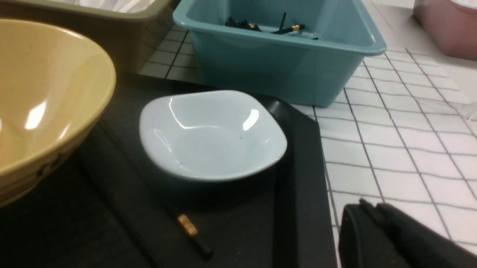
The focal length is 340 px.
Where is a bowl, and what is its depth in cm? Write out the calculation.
Pixel: (214, 139)
Edge pixels: (142, 144), (281, 129)
Size in pixels = sqrt((281 - 142)^2 + (144 - 129)^2) = 140 px
Physical size ≈ 12.6 cm
Depth = focal length * physical size / size in pixels = 340 * 12.6 / 140 = 30.6 cm
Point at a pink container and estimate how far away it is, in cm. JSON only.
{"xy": [446, 17], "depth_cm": 56.8}
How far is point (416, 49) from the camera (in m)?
0.59
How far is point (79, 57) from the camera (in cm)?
28.5
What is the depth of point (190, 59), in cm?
47.3
